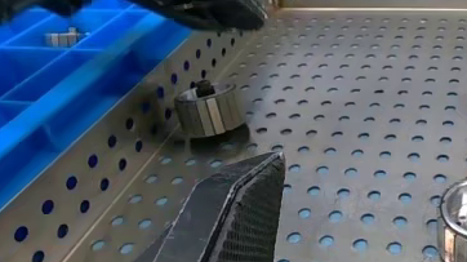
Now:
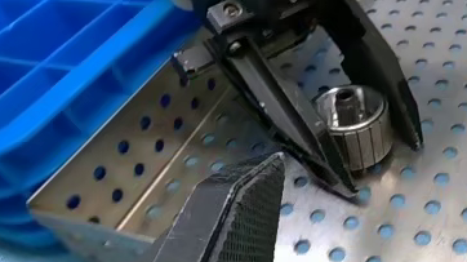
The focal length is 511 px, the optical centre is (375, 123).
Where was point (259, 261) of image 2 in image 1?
on the gripper
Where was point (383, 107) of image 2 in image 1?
out of view
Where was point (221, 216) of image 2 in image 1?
on the gripper
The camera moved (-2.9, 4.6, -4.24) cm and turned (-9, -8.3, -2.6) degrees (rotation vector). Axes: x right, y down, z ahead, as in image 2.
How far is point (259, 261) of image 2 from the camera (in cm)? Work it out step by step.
In image 1: it moves with the camera, so can't triangulate
Estimated depth ≈ 8.6 cm
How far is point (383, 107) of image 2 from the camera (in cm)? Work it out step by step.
In image 1: out of view, so can't triangulate
Estimated depth ≈ 21.9 cm
